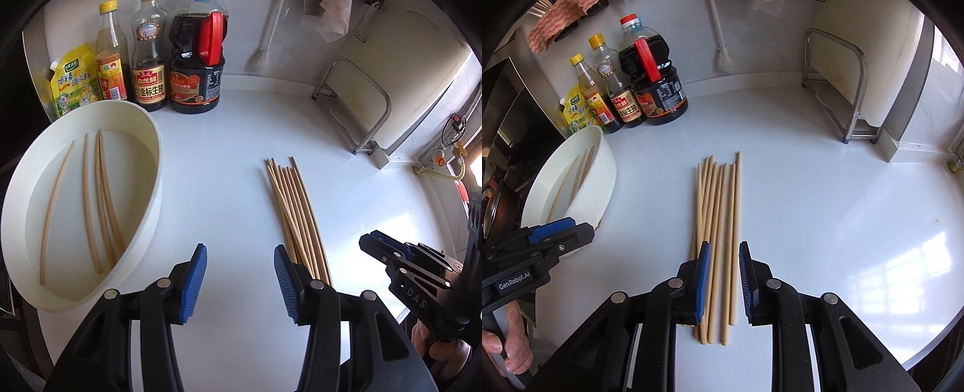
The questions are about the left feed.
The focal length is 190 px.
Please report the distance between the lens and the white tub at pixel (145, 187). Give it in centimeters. 20.7 centimeters
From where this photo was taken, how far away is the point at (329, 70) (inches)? 13.7 inches
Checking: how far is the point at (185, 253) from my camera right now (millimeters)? 207 millimeters
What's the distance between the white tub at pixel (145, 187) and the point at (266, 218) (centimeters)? 16.4 centimeters
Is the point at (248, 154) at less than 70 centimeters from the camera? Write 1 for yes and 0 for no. 1
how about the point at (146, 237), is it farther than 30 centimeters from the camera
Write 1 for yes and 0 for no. 0
